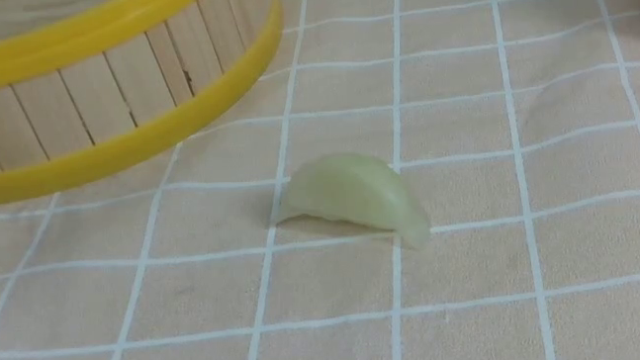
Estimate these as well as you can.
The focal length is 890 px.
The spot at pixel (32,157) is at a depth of three hundred eighty-six millimetres.
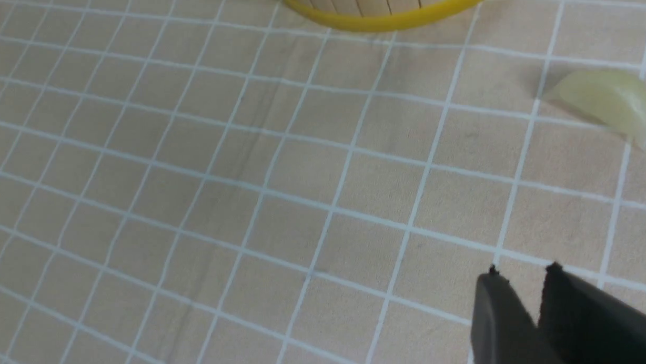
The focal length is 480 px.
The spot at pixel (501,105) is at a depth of two hundred eighty-three millimetres.
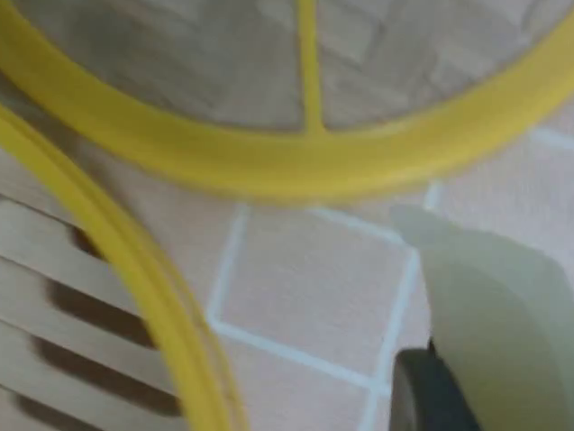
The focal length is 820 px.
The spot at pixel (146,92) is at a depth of two hundred thirty-eight millimetres.
